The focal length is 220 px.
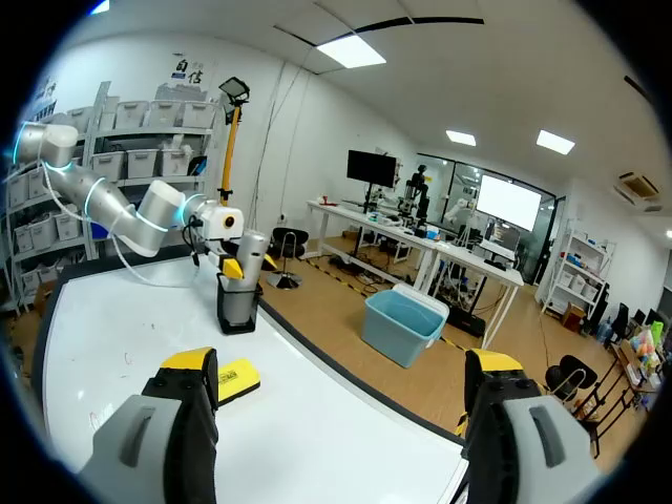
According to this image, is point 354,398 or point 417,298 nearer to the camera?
point 354,398

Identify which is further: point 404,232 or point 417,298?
point 404,232

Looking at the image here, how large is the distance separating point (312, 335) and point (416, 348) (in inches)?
29.22

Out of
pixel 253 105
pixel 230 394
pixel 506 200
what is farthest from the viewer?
pixel 253 105

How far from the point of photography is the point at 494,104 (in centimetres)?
187.8

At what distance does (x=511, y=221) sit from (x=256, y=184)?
284.1 centimetres

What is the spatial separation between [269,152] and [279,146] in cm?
18.2

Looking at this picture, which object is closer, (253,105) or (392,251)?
(253,105)

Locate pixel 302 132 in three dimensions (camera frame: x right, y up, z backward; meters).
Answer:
(-0.538, 1.740, -2.723)

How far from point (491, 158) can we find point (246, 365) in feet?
19.423

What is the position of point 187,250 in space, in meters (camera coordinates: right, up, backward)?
(-0.556, 0.024, -0.661)

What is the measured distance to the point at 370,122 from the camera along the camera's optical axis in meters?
3.625

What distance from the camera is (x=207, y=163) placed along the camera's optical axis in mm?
1598

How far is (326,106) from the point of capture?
2.795 meters

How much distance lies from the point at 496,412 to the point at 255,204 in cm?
293.4

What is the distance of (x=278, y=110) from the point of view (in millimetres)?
2306

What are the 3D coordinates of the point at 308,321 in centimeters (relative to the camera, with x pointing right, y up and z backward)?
(-26.2, -51.1, -168.7)

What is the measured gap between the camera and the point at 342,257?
9.301 ft

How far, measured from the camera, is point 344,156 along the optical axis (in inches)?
138.36

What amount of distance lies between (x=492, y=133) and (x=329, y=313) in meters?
3.984

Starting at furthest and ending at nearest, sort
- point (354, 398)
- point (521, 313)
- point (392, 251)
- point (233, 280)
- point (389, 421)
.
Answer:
point (392, 251), point (521, 313), point (233, 280), point (354, 398), point (389, 421)

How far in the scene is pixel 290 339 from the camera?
0.412m

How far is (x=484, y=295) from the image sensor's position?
292.3cm
